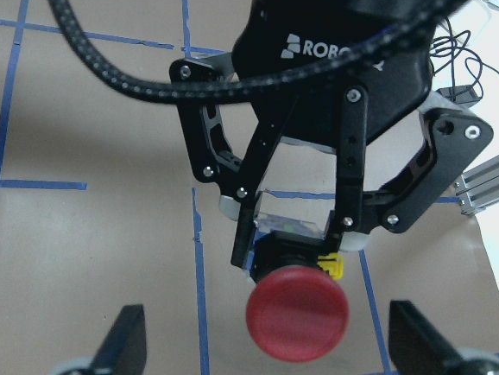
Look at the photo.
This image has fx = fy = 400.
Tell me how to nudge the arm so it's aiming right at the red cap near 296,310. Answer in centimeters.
1.2 cm to the right and 0.5 cm up.
